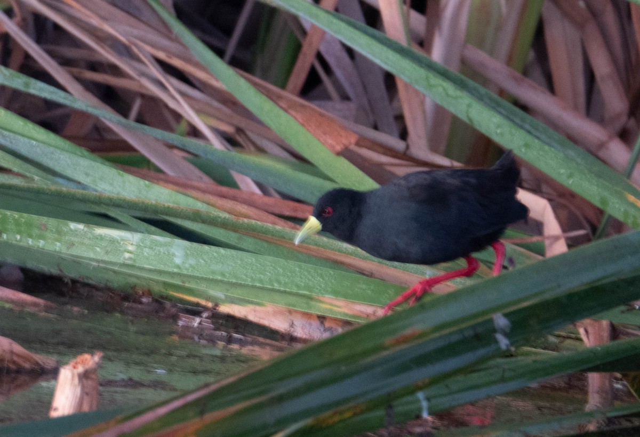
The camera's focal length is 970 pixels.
<question>What's the distance from my viewpoint to the black bird?</question>
<answer>74.2 cm</answer>
<question>The black bird — how wide is it in reality?</question>
<answer>9.2 cm</answer>
<question>real length of the black bird?</question>
<answer>18.0 cm</answer>
